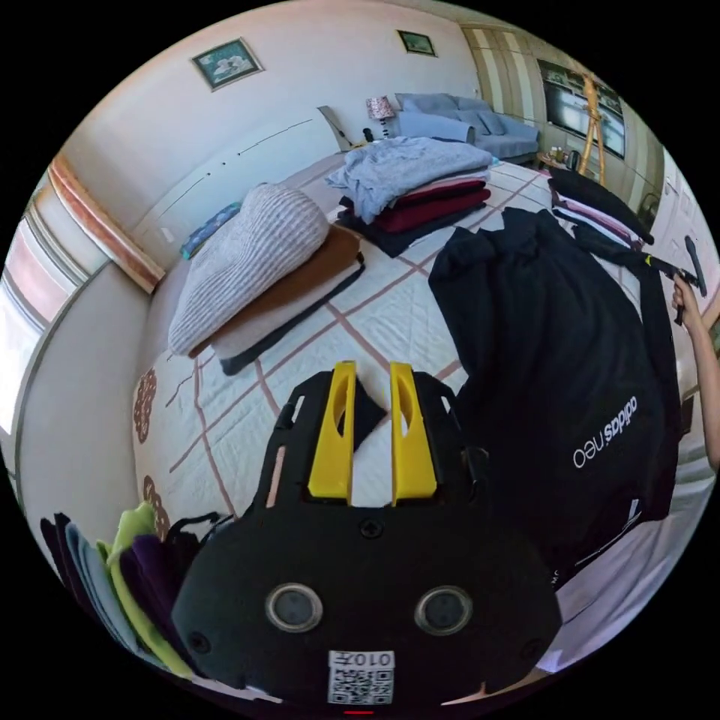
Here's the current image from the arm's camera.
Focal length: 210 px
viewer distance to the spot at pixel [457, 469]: 6.5 centimetres
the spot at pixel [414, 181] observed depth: 28.4 centimetres
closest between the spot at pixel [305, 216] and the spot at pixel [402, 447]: the spot at pixel [402, 447]
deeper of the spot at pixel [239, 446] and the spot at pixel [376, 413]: the spot at pixel [239, 446]
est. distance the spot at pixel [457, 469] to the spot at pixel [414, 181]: 43.3 centimetres
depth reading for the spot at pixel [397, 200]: 32.7 centimetres
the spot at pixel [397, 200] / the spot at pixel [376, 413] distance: 38.9 centimetres
